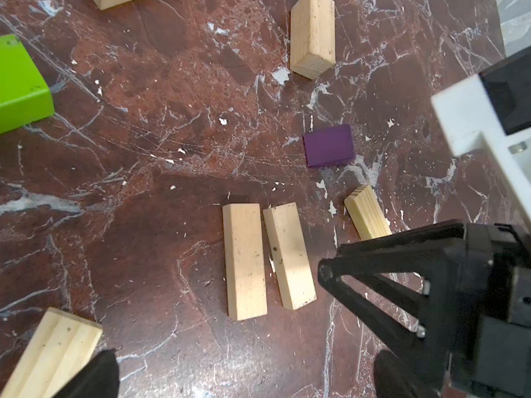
(1) What does the purple block measure across, in mm? Leave out the unit.
Solution: 41
